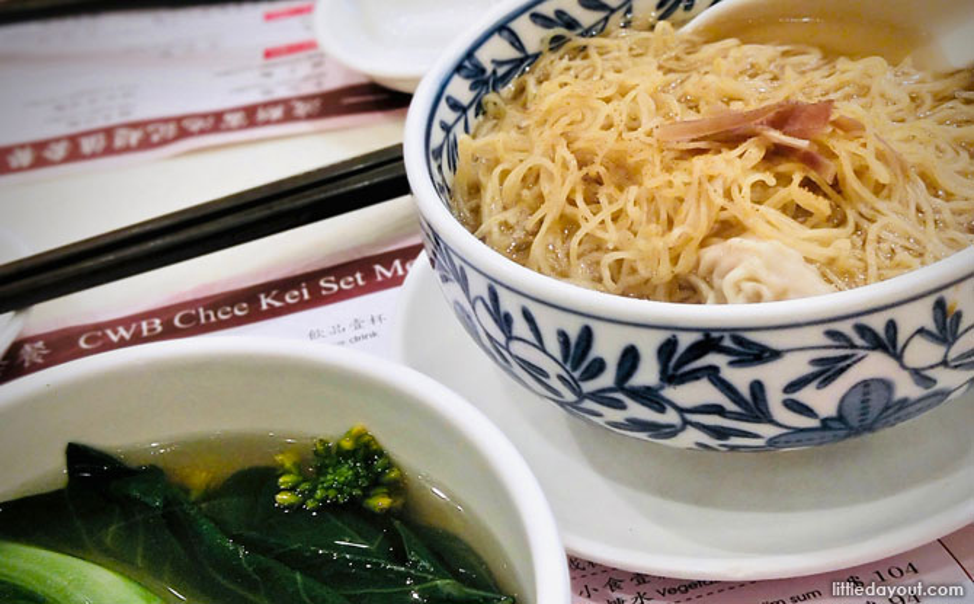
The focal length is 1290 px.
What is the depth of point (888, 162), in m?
0.29
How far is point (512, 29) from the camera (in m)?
0.35
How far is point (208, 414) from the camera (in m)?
0.31
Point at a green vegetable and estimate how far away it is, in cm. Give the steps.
Position in the image: (343, 475)
Edge pixels: (278, 479), (401, 473)
Size in the image = √((401 − 278)² + (479 − 473)²) = 123 px
Physical size ≈ 2.8 cm
Depth = focal length × physical size ÷ size in the image = 1290 × 2.8 ÷ 123 = 29.4 cm
